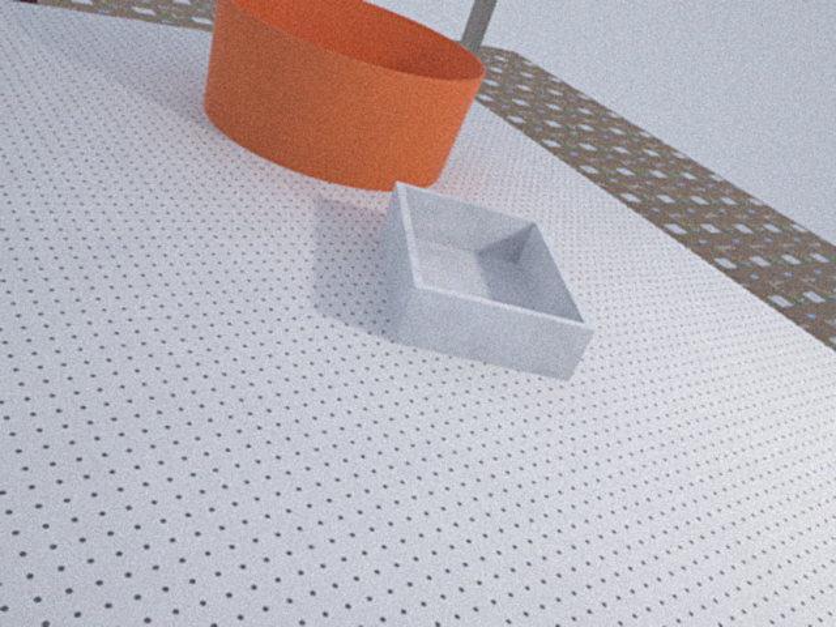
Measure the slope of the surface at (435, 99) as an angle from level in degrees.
86 degrees.
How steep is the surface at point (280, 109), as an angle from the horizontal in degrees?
86 degrees.
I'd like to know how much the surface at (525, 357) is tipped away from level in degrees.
90 degrees.
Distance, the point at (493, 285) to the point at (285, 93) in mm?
237 millimeters.
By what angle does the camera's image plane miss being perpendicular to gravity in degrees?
61 degrees.
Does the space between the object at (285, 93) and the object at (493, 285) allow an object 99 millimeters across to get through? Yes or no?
No.
